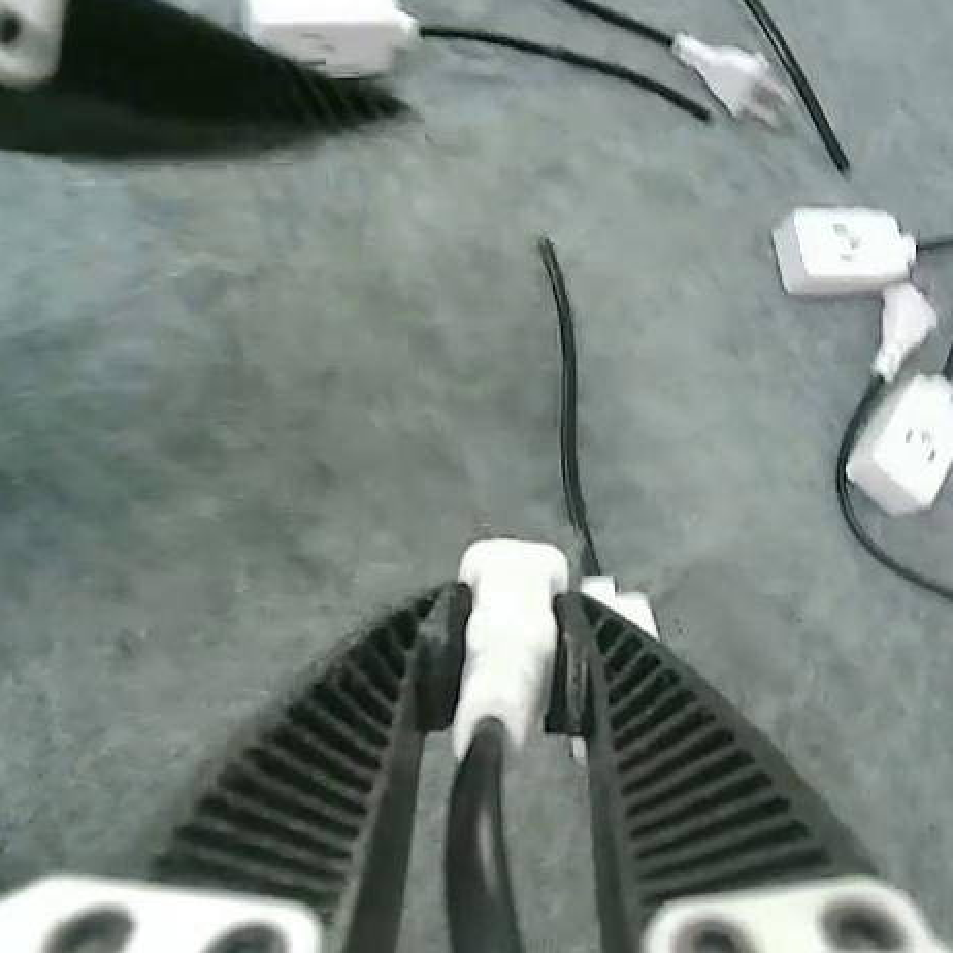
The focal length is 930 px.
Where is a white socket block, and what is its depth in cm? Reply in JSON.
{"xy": [834, 252], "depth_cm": 36.8}
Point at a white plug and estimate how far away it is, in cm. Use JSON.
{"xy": [908, 448], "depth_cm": 35.0}
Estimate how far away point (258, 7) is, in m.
0.312
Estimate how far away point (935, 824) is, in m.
0.335
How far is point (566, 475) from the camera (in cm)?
32.4
